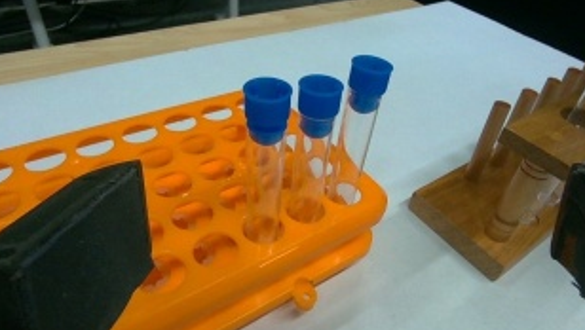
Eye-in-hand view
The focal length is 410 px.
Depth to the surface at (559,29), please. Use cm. Estimated at 92.0 cm.
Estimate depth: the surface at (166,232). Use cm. The camera is 17.5 cm from the surface at (166,232).
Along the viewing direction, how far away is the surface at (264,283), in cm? Maybe 17.7 cm.
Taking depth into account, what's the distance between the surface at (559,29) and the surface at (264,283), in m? It's about 1.041 m.
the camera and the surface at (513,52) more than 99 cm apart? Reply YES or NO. NO
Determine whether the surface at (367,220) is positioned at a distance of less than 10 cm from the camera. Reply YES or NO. NO
